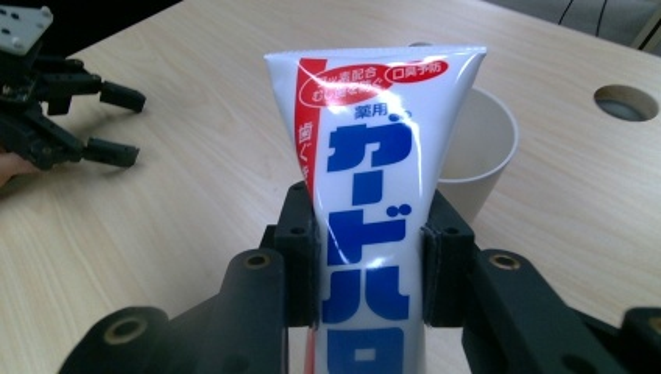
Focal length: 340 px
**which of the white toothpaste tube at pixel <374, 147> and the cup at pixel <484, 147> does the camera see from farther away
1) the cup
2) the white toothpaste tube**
1) the cup

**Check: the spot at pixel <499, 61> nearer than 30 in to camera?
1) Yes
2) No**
1) Yes

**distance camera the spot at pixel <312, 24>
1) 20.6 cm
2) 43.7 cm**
2) 43.7 cm

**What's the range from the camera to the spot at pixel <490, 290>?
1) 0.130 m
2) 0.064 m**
2) 0.064 m

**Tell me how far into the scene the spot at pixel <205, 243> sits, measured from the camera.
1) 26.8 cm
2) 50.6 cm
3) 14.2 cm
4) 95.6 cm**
1) 26.8 cm

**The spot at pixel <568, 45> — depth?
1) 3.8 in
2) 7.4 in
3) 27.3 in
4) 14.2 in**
4) 14.2 in

